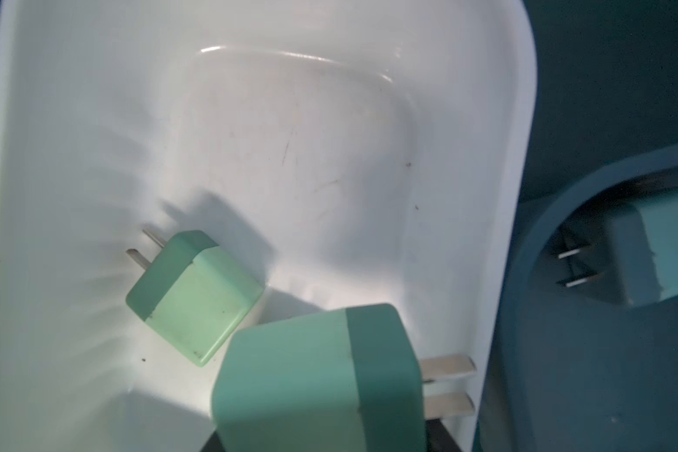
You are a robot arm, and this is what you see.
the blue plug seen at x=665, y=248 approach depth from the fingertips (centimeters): 5.0
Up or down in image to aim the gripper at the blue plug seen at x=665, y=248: up
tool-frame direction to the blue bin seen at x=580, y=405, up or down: down
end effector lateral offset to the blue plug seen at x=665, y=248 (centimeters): right: 14.1
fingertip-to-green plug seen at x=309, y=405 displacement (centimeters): left: 0.7, up: 2.9, back: 1.8
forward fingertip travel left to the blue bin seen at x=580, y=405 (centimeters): 4.3
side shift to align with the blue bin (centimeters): right: 13.3
